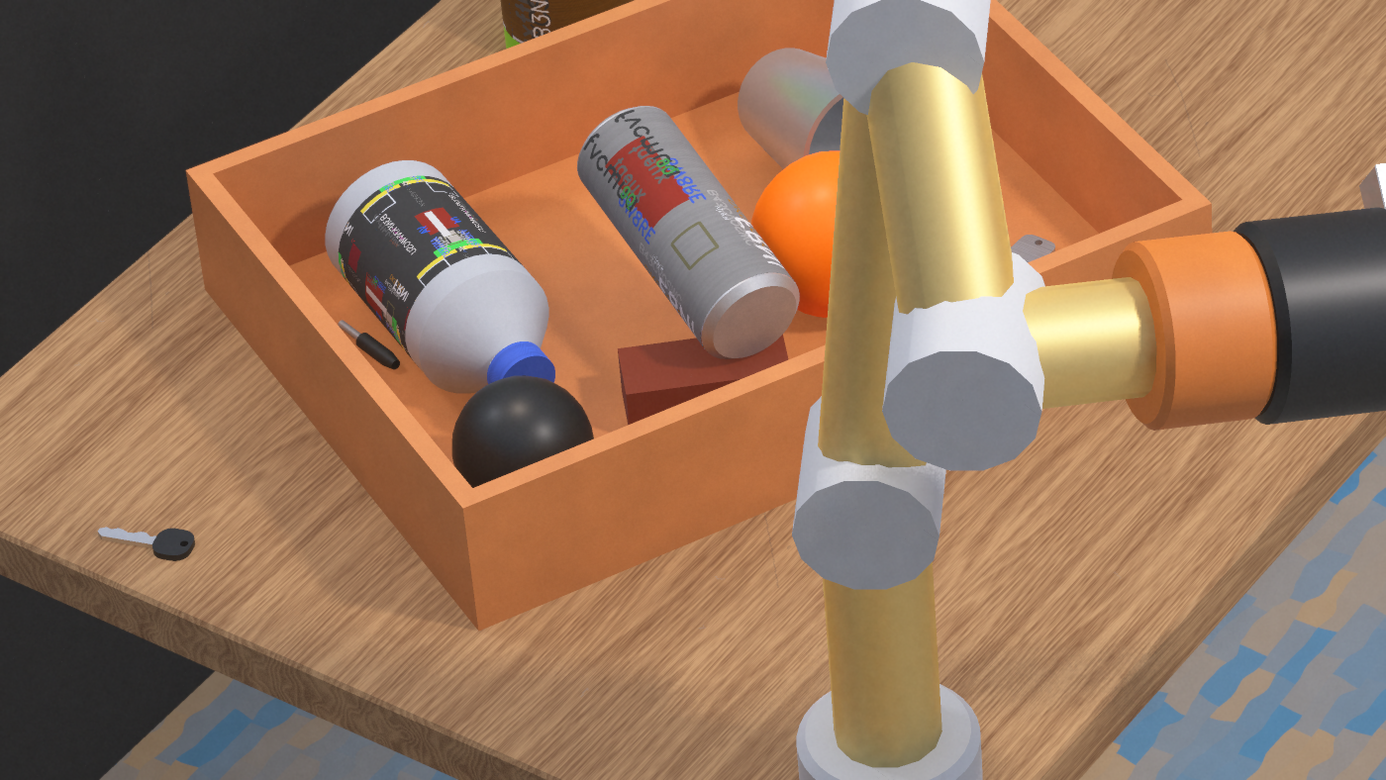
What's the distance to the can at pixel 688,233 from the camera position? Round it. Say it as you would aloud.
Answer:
Two hundred sixty-eight centimetres.
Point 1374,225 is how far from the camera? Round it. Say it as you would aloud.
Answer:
Two hundred twenty-three centimetres.
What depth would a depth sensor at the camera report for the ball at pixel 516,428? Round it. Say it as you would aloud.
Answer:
Two hundred sixty-one centimetres.
